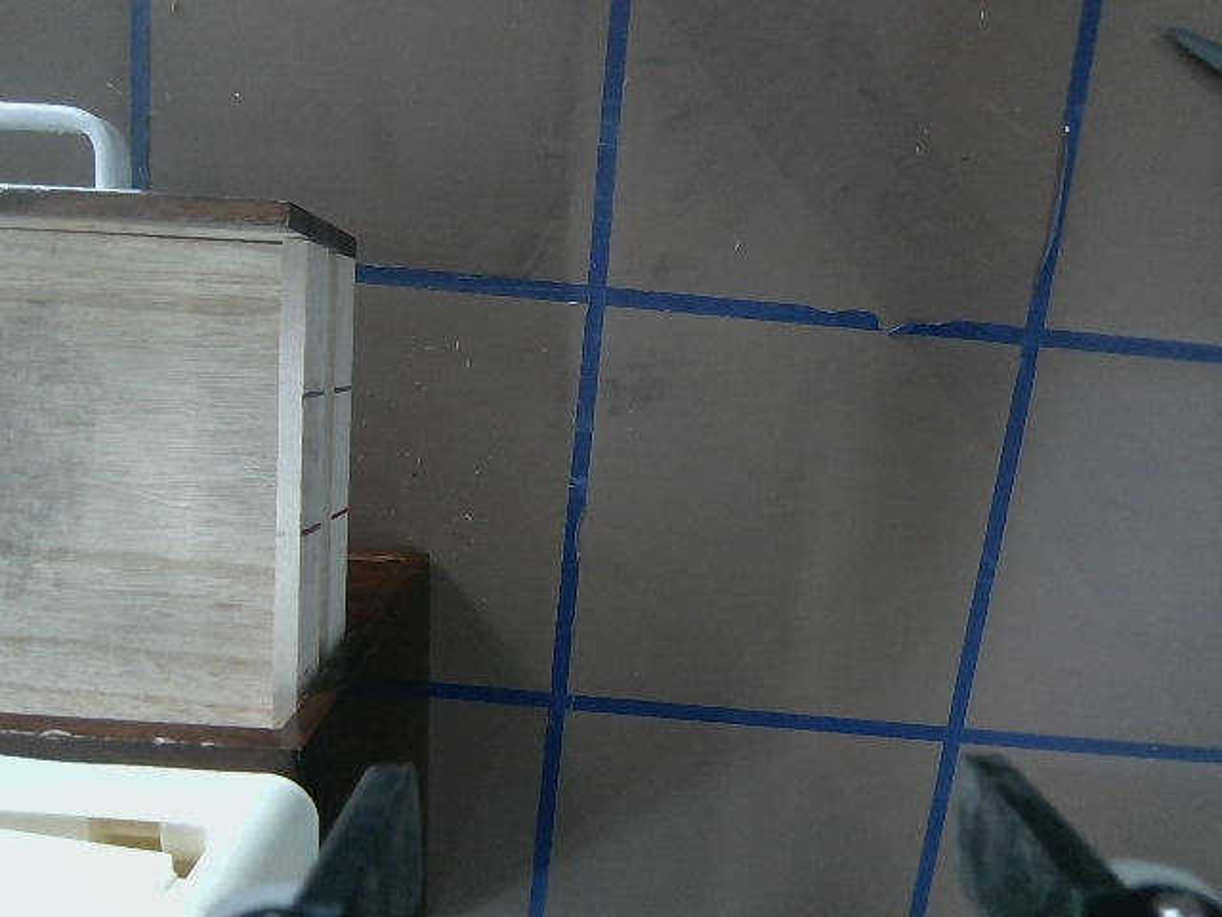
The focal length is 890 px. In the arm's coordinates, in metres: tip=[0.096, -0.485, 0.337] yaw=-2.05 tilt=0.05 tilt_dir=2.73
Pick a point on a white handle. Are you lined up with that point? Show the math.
White handle: pixel (20, 115)
Where the gripper would land: (638, 473)
Offset right in the image ≈ -0.226 m
Offset up in the image ≈ 0.163 m
Image right, in the arm's axes = (cos(yaw), sin(yaw)) = (cos(-2.05), sin(-2.05)) = (-0.461, -0.887)
Image up, in the arm's axes = (-sin(yaw), cos(yaw)) = (0.887, -0.461)
Move = offset right × image right + offset up × image up = -0.226 × (-0.461, -0.887) + 0.163 × (0.887, -0.461) = (0.249, 0.125) m
New position = tip + move = (0.096, -0.485) + (0.249, 0.125) = (0.345, -0.360) m
Length of the move = √(0.249² + 0.125²) = 0.279 m
Lined up (within 0.02 m)? 0.279 ≥ 0.02, so no
